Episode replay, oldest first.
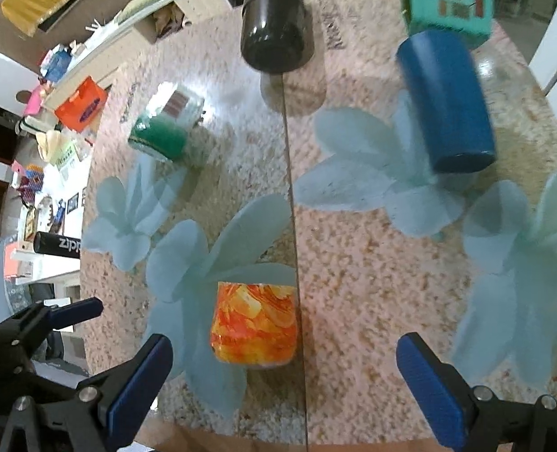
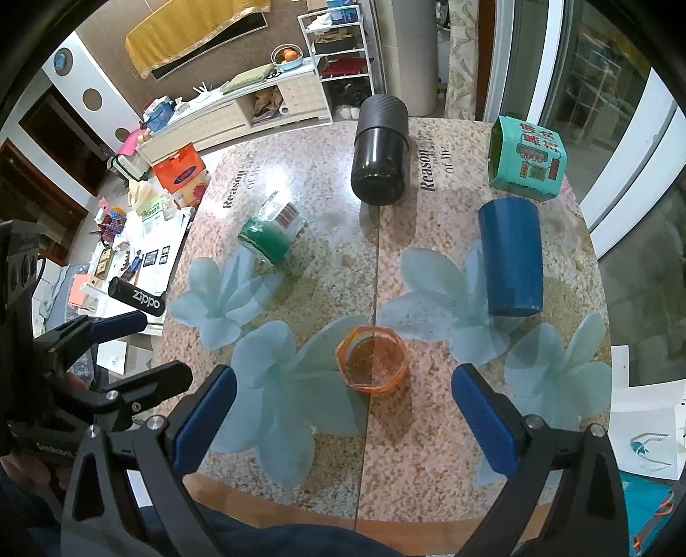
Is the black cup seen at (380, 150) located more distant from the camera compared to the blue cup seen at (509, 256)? yes
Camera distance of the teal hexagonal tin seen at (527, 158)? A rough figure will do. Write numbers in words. two hundred twenty-nine millimetres
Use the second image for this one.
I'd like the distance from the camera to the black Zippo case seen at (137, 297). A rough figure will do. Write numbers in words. six hundred eighteen millimetres
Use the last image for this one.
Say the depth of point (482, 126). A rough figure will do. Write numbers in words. three hundred sixty-one millimetres
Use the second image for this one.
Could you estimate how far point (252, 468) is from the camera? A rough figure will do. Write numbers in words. two hundred fifty-six millimetres
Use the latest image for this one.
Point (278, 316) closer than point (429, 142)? yes
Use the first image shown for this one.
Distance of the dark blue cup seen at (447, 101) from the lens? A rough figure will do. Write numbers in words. one hundred sixty-eight millimetres
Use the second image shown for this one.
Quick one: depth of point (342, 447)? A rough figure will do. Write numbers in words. two hundred forty-nine millimetres
